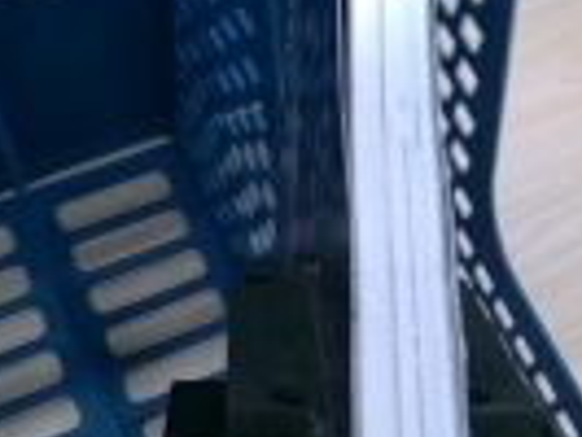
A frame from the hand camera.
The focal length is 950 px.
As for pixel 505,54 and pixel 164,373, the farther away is pixel 164,373.
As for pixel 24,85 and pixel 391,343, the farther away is pixel 24,85.
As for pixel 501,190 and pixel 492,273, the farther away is pixel 501,190.
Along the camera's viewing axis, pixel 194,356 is 44.5 centimeters out.
